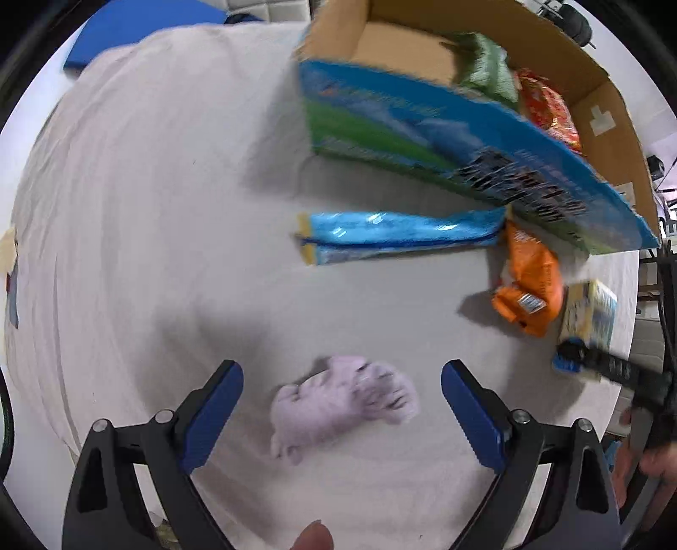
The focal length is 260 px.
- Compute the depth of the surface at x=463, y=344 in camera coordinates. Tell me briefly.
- About 6.6 inches from the camera.
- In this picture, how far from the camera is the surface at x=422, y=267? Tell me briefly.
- The camera is 6.6 inches from the surface at x=422, y=267.
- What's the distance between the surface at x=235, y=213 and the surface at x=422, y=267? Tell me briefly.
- Looks like 5.2 inches.
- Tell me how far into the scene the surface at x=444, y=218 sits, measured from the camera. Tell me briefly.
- Around 6.5 inches.
